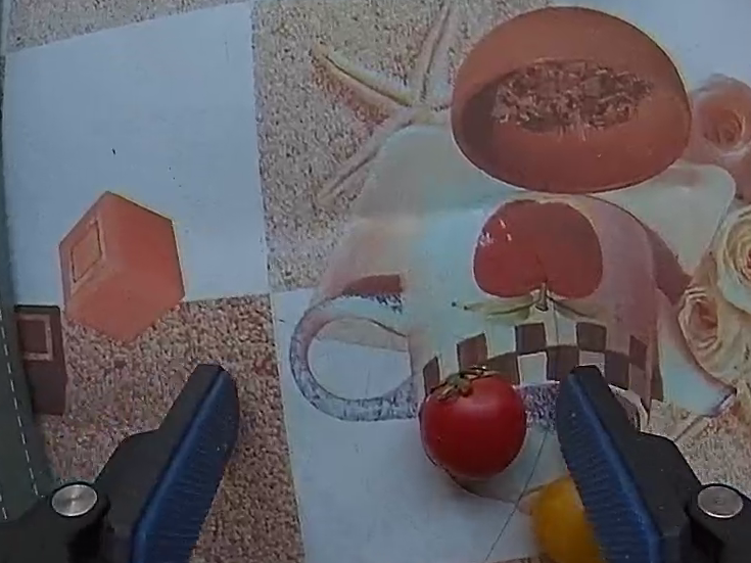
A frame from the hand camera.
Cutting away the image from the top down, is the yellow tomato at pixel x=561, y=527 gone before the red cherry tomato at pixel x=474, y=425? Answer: no
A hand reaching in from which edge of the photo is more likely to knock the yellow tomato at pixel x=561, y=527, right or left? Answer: right
